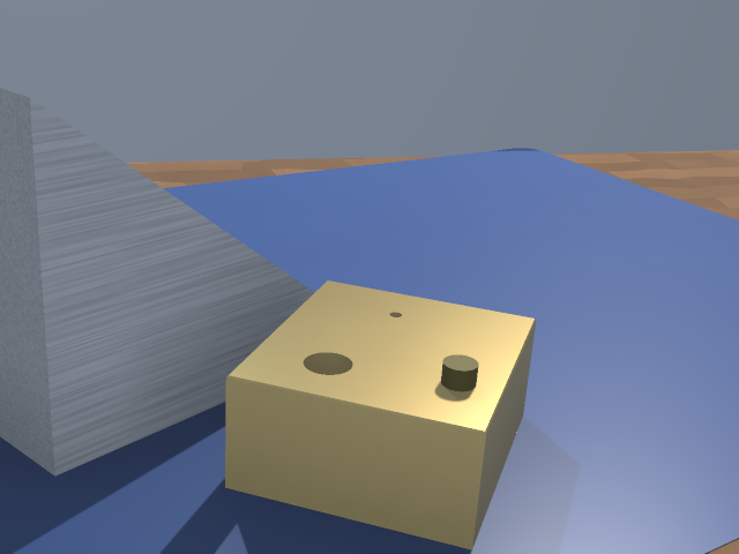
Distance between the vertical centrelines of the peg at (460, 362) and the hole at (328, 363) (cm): 3.9
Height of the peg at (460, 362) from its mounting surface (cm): 0.7
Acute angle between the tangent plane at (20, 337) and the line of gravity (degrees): 0
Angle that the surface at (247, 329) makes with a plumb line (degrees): 0
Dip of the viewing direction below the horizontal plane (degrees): 22
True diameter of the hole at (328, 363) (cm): 1.5
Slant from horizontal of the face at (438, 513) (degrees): 90
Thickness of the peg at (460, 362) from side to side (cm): 1.0
